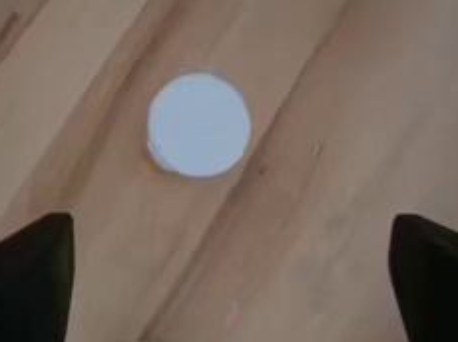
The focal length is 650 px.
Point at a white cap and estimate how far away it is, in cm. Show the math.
Position in the image: (200, 114)
Opposite edges: (148, 125), (249, 125)
Size in pixels = 249 - 148 = 101 px
Actual size ~ 4.4 cm
Depth = focal length * actual size / size in pixels = 650 * 4.4 / 101 = 28.3 cm
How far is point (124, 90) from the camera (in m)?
0.342
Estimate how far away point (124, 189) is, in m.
0.338
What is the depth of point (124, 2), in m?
0.346
